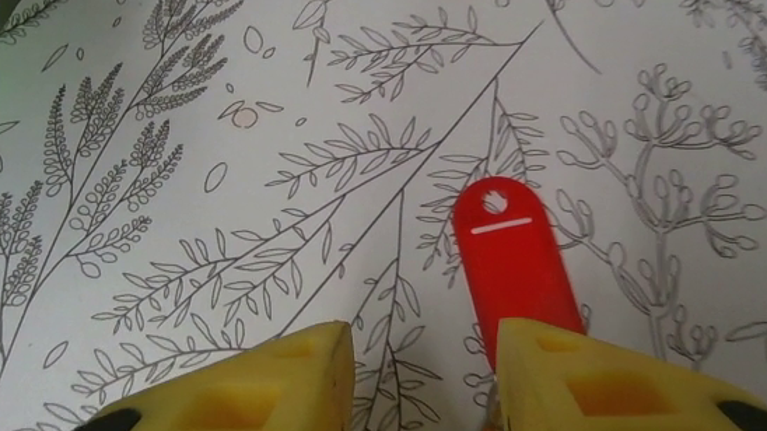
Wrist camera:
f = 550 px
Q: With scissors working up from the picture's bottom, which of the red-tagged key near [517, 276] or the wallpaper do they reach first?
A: The red-tagged key.
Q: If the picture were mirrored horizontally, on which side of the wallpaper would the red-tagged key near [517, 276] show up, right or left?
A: Left.
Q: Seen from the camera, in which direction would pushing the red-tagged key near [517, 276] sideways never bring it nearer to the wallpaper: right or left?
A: Right.
